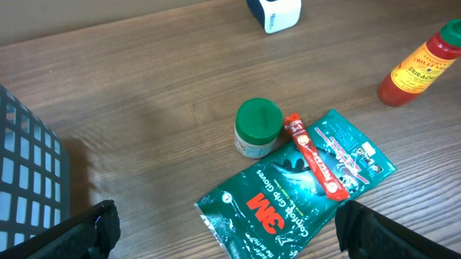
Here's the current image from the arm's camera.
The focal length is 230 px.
In image terms, which way, right or left, should the gripper shift to go from the bottle seen at <416, 72> over to the green lid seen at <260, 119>? Answer: Left.
If this image were rotated 180 degrees, which side of the green lid would the gripper be on, left or right? Answer: Right.
If a crop box centered on the bottle seen at <416, 72> were slid until it was centered on the green pouch, would it slide right or left? Answer: Left.
